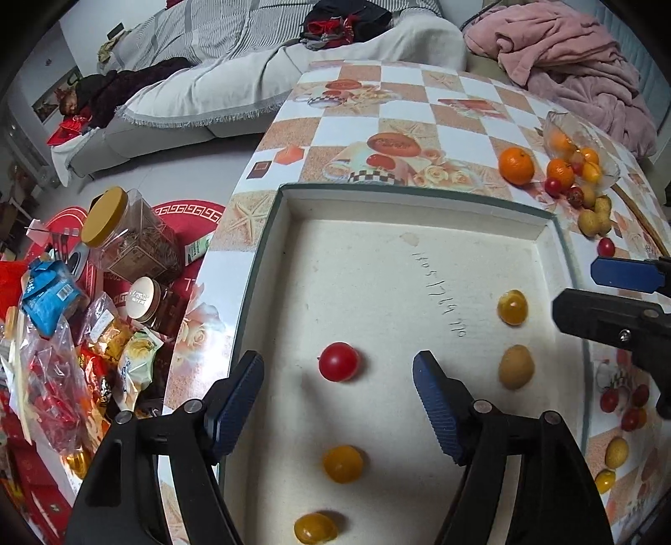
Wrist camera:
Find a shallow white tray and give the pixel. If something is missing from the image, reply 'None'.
column 420, row 201

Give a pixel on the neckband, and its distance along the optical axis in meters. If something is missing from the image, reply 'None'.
None

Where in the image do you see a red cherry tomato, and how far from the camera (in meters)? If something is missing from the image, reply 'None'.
column 339, row 362, 0.13 m

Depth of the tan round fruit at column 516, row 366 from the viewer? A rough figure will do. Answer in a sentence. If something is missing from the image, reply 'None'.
From where the picture was taken, the tan round fruit at column 516, row 366 is about 0.11 m away.

